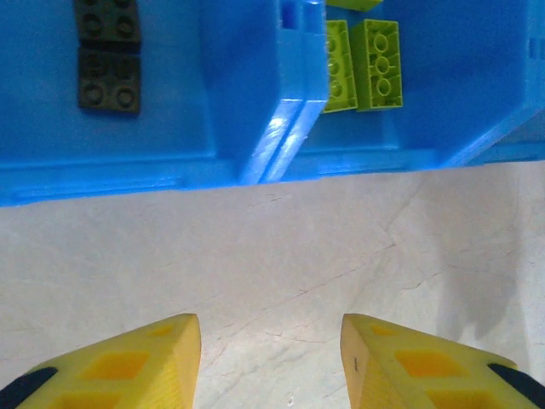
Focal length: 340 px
(1) Considering only the image's vertical axis, to reach the lime-green brick located at [375, 37], which way does the green brick located at [343, 100] need to move?
Solution: Up
(2) keeping the gripper still, which horizontal direction in the frame should the lime-green brick located at [375, 37] go to line up with it?
Solution: Left
(3) Tell me if the green brick located at [343, 100] is on the right or left side of the gripper as shown in the photo.
Solution: Right
